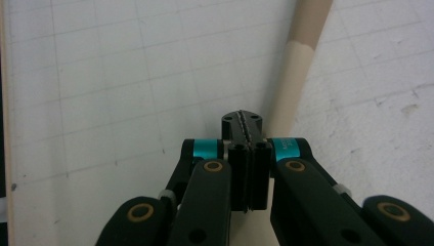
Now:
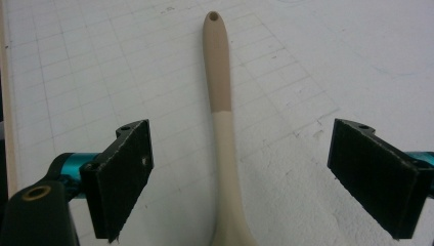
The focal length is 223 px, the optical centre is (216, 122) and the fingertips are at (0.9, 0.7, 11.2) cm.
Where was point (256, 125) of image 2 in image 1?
[326, 77]
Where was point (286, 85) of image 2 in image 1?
[381, 29]
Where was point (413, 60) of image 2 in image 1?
out of view
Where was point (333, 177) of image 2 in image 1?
[412, 171]
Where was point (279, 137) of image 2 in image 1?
[354, 101]
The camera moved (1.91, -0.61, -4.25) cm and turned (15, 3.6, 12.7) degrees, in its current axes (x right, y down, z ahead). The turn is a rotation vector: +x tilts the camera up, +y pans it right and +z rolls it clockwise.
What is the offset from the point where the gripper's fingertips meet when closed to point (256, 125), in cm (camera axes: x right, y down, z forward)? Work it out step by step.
In image 1: (326, 77)
Lens distortion: small
Without the rotation = (326, 77) rotated by (-15, -3.6, -12.7) degrees = (301, 116)
Shift in x = 301 − 256 = 45 px
Pixels from centre = 301 − 216 = 85 px
Depth = (focal length × move right − pixels from centre × move ahead) / shift = (223 × 1.91 − 85 × (-4.25)) / 45 = (425.93 − (-361.25)) / 45 = 787.18 / 45 = 17.5 cm
Right of the camera = (x − centre x) × depth / focal length = (256 − 216) × 17.5 / 223 = 3.1 cm
Down from the camera = (y − centre y) × depth / focal length = (125 − 122) × 17.5 / 223 = 0.2 cm
From the fingertips = (right, down, depth) − fingertips = (3.1, 0.2, 17.5) − (0.9, 0.7, 11.2) = (2.2, -0.5, 6.3) cm
Would closing now pinch that exact spot? no
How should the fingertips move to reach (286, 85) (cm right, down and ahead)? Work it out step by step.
In image 1: (381, 29)
Lens distortion: small
Without the rotation = (381, 29) rotated by (-15, -3.6, -12.7) degrees = (333, 66)
Shift in x = 333 − 286 = 47 px
Pixels from centre = 333 − 216 = 117 px
Depth = (focal length × move right − pixels from centre × move ahead) / shift = (223 × 1.91 − 117 × (-4.25)) / 47 = (425.93 − (-497.25)) / 47 = 923.18 / 47 = 19.6 cm
Right of the camera = (x − centre x) × depth / focal length = (286 − 216) × 19.6 / 223 = 6.2 cm
Down from the camera = (y − centre y) × depth / focal length = (85 − 122) × 19.6 / 223 = -3.3 cm
From the fingertips = (right, down, depth) − fingertips = (6.2, -3.3, 19.6) − (0.9, 0.7, 11.2) = (5.3, -4.0, 8.4) cm
Would closing now pinch that exact spot? no
